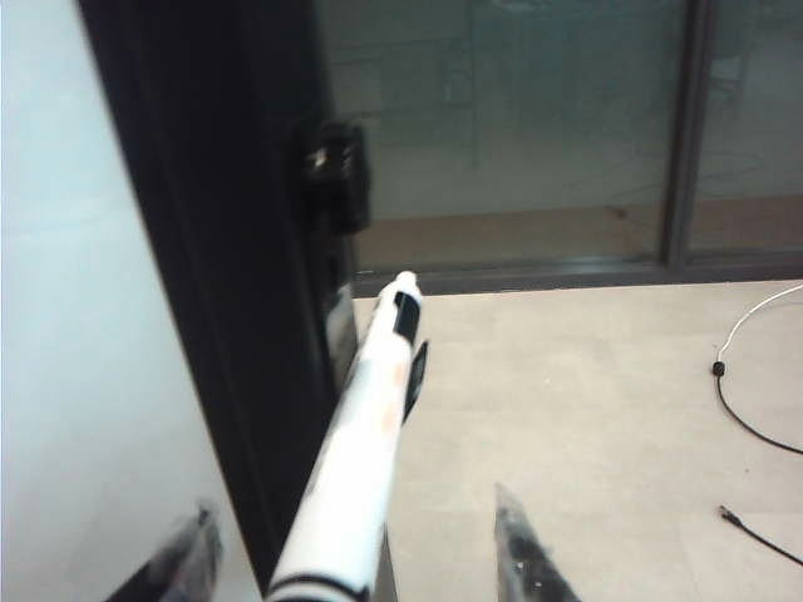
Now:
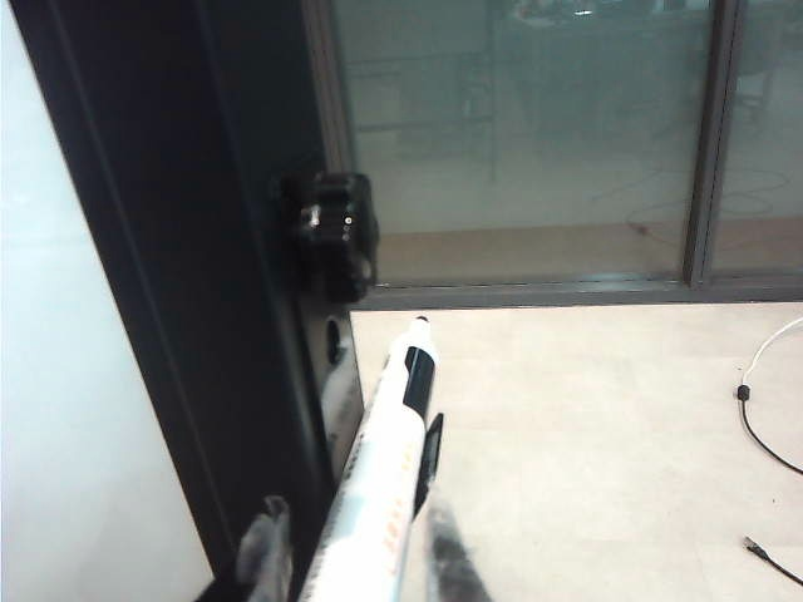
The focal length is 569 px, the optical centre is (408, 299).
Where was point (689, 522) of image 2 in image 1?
[667, 493]
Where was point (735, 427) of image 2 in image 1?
[711, 401]
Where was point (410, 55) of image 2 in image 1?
[391, 41]
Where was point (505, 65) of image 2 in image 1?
[484, 50]
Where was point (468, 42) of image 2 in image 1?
[448, 27]
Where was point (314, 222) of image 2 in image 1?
[318, 163]
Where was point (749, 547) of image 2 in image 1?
[724, 515]
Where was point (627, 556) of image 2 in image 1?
[608, 526]
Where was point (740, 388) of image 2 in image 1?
[716, 364]
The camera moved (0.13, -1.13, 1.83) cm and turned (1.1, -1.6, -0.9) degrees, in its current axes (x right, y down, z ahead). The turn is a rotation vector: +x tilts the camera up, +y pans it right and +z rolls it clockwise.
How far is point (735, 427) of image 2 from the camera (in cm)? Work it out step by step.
In image 1: (711, 401)
Lens distortion: small
With the camera's turn undone = (711, 401) rotated by (-1.1, 1.6, 0.9) degrees = (731, 419)
Shift in y = 419 - 427 = -8 px, too small to triangulate
Depth by eye ≈ 131.3 cm
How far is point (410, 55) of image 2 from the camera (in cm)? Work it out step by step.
In image 1: (391, 41)
Lens distortion: small
With the camera's turn undone = (391, 41) rotated by (-1.1, 1.6, 0.9) degrees = (411, 54)
Shift in x = 411 - 410 = 1 px, too small to triangulate
Depth by eye ≈ 158.3 cm
